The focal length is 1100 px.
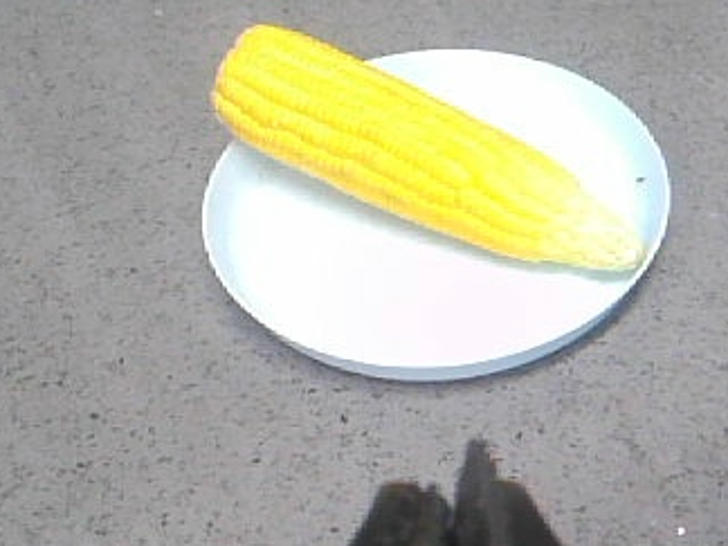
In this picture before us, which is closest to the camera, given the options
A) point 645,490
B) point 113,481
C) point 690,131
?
point 645,490

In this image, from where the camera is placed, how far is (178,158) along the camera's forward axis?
500 mm

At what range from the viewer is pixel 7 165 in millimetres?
511

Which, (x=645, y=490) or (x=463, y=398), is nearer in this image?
(x=645, y=490)

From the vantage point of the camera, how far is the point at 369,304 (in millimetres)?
417

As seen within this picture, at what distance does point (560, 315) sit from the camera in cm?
39.9

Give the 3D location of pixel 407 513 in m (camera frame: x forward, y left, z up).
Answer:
(0.109, -0.004, -0.024)

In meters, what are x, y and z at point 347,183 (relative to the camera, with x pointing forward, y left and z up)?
(0.431, 0.006, 0.035)

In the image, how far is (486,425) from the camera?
377 millimetres

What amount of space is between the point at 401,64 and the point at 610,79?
98 millimetres

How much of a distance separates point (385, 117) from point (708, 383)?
0.154 m

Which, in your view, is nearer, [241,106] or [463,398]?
[463,398]

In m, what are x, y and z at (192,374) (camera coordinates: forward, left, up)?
(0.410, 0.063, -0.037)

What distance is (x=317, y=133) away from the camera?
1.396ft

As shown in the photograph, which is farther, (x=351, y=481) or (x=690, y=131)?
(x=690, y=131)

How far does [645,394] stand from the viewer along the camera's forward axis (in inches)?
14.85

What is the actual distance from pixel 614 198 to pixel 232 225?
15.4 cm

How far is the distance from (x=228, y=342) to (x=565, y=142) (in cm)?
16.7

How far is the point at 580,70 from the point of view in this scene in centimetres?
51.2

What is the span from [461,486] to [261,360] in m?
0.289

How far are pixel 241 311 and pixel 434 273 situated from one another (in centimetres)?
7.6

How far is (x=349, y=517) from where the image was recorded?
1.177 ft

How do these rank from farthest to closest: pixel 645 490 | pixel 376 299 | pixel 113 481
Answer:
pixel 376 299 → pixel 113 481 → pixel 645 490
